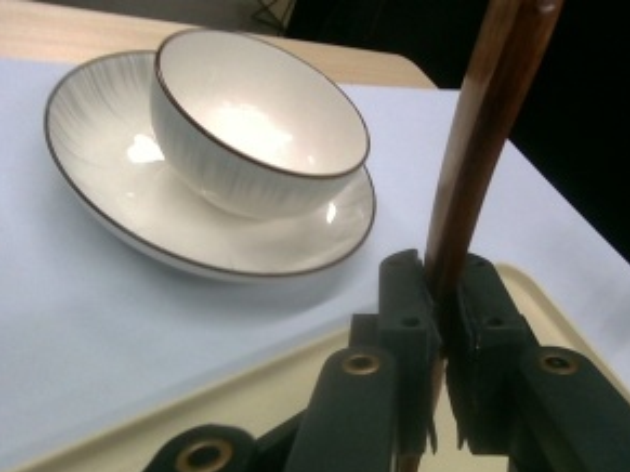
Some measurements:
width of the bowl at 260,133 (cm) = 10
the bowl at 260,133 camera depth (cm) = 29
